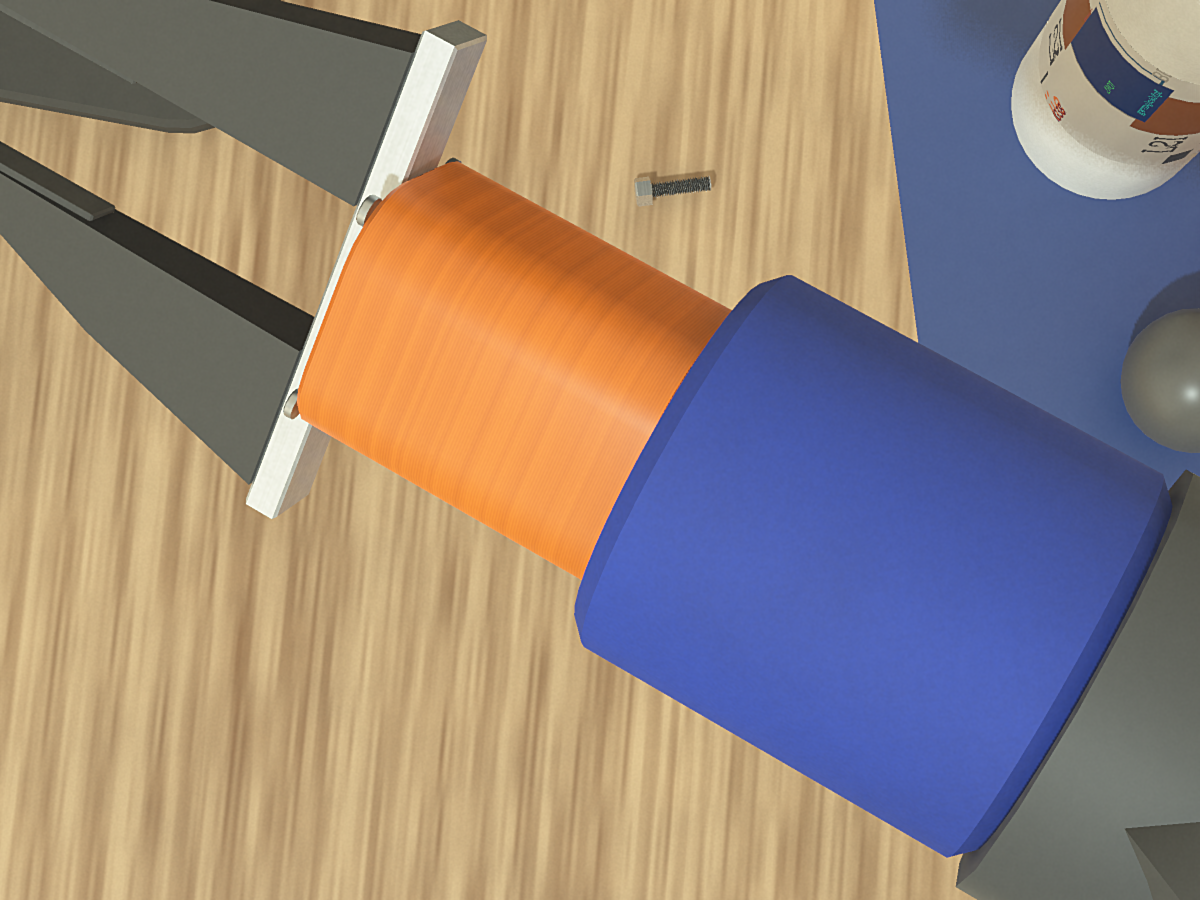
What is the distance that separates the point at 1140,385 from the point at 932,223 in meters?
0.084

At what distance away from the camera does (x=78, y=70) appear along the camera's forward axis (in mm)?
640

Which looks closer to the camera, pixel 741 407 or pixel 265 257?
pixel 741 407

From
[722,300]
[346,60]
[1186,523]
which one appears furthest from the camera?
[722,300]

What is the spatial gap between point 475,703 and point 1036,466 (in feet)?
1.183

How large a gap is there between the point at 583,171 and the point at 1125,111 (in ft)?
0.551

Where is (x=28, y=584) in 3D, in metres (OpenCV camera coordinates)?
(-0.172, 0.041, 0.630)

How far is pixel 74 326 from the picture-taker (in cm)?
64.0

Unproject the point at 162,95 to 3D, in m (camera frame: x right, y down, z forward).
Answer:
(-0.068, -0.055, 0.322)

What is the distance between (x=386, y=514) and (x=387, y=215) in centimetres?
33.5

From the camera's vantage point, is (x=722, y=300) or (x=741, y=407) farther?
(x=722, y=300)

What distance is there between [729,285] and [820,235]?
0.032m

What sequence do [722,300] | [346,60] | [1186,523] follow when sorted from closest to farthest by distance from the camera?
[1186,523], [346,60], [722,300]

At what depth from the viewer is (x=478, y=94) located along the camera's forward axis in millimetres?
651

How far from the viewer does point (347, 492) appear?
0.634 meters

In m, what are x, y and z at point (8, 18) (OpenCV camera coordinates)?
(-0.182, -0.133, 0.642)

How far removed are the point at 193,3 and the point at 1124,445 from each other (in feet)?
1.299

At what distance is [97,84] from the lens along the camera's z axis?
640 mm

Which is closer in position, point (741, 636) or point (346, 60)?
point (741, 636)

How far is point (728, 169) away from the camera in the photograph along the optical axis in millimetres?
648

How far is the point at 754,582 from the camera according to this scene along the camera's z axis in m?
0.284

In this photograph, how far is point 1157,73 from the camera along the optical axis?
53.6 cm

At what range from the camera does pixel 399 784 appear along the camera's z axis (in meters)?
0.623
